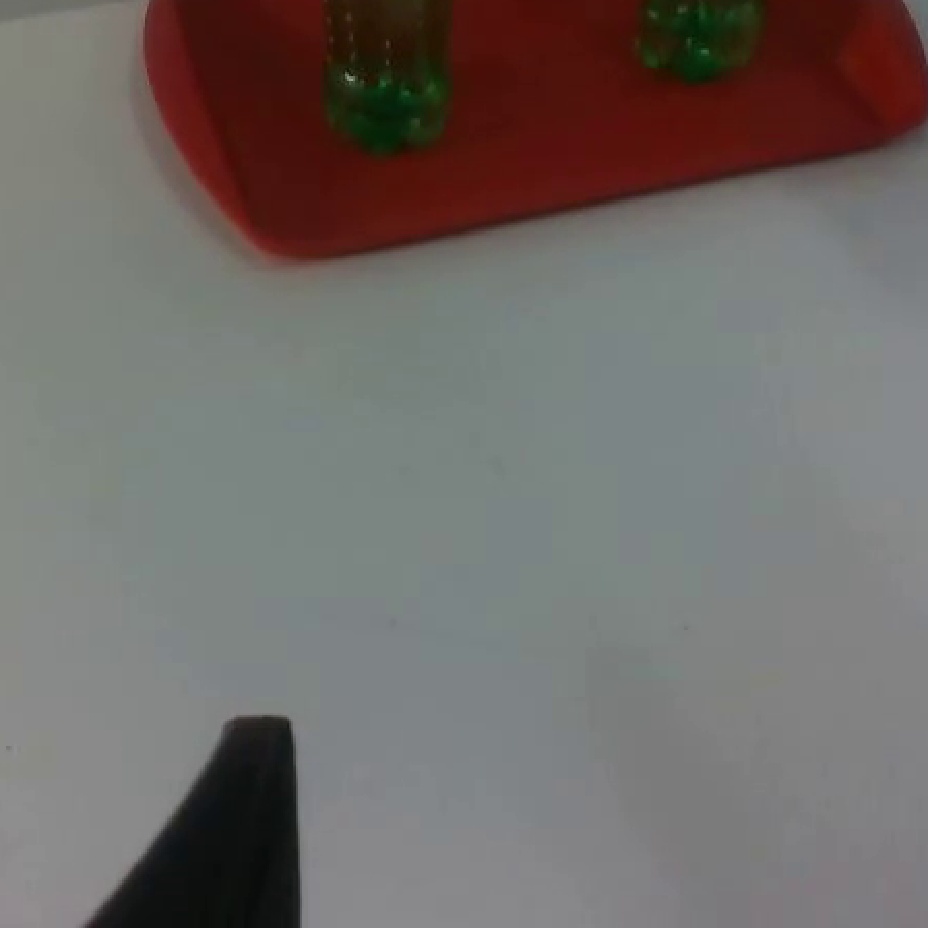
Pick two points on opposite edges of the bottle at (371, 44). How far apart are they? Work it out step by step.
Real size ≈ 5.6 cm
Endpoints: (327, 44), (447, 44)
Apparent size = 447 − 327 = 120 px
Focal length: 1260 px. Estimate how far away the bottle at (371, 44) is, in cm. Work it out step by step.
Distance from the camera = focal length × real size ÷ apparent size = 1260 × 5.6 ÷ 120 = 58.8 cm
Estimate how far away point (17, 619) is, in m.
0.465
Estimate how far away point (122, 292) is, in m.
0.572
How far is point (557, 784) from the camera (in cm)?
41.9
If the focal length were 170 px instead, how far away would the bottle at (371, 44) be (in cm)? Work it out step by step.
Distance from the camera = focal length × real size ÷ apparent size = 170 × 5.6 ÷ 120 = 7.9 cm
